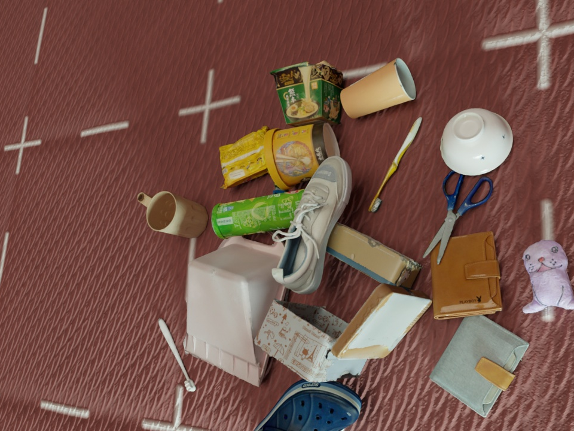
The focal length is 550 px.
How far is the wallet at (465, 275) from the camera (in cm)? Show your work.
Endpoints: (467, 234), (466, 316)
Physical span ~ 12.9 cm
Span in the image = sqrt((467 - 466)**2 + (316 - 234)**2) = 82 px
Depth = focal length * physical span / span in the image = 550 * 12.9 / 82 = 86.5 cm
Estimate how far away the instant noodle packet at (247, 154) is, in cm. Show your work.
Endpoints: (267, 127), (222, 187)
Physical span ~ 15.8 cm
Span in the image = sqrt((267 - 222)**2 + (187 - 127)**2) = 75 px
Depth = focal length * physical span / span in the image = 550 * 15.8 / 75 = 115.9 cm
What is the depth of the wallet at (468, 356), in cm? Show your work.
Endpoints: (501, 326), (457, 399)
Physical span ~ 12.9 cm
Span in the image = sqrt((501 - 457)**2 + (399 - 326)**2) = 85 px
Depth = focal length * physical span / span in the image = 550 * 12.9 / 85 = 83.5 cm
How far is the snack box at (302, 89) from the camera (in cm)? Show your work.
Endpoints: (270, 73), (342, 74)
Physical span ~ 13.9 cm
Span in the image = sqrt((342 - 270)**2 + (74 - 73)**2) = 72 px
Depth = focal length * physical span / span in the image = 550 * 13.9 / 72 = 106.2 cm
